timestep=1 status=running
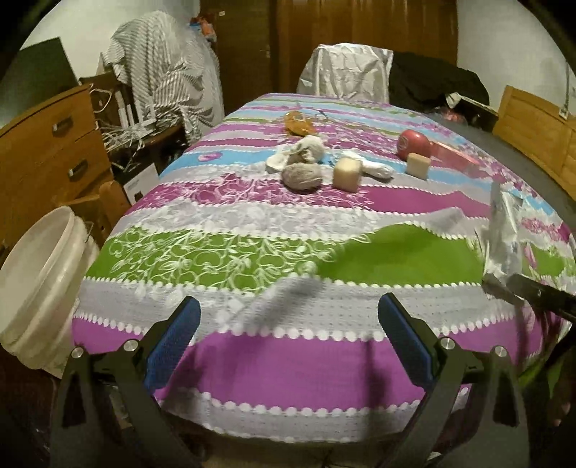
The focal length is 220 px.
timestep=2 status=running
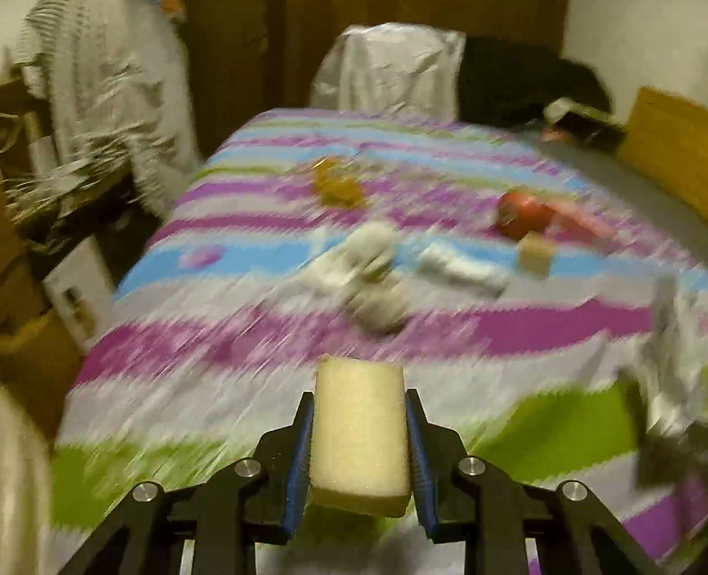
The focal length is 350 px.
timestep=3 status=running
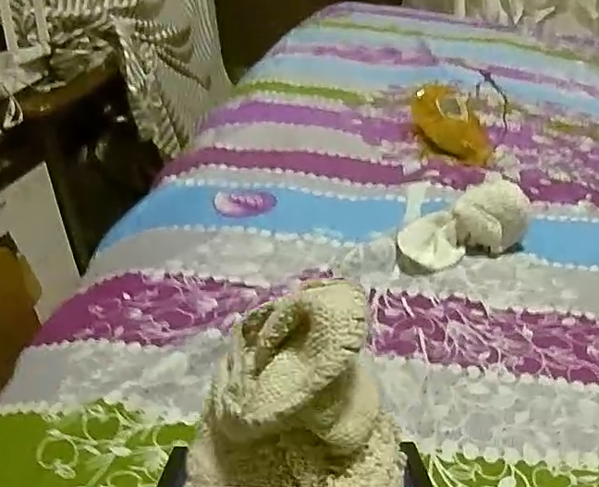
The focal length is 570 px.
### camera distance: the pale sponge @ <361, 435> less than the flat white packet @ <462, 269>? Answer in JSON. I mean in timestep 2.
{"value": true}

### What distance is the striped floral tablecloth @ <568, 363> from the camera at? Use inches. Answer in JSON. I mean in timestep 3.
{"value_in": 9.9}

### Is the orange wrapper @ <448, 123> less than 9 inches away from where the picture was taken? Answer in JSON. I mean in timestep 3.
{"value": false}

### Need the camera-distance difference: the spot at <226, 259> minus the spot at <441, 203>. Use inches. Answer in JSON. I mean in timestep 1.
{"value_in": -3.0}

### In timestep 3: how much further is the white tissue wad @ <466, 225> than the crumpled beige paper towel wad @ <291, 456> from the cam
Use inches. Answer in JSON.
{"value_in": 9.9}

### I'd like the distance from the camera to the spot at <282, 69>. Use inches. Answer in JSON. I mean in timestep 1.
{"value_in": 63.7}

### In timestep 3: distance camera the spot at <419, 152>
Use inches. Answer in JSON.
{"value_in": 19.2}

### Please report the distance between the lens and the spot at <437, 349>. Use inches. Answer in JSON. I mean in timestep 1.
{"value_in": 2.4}

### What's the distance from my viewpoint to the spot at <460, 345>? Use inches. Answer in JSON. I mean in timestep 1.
{"value_in": 4.2}

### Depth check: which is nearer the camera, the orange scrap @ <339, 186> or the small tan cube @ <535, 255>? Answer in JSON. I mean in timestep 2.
{"value": "small tan cube"}

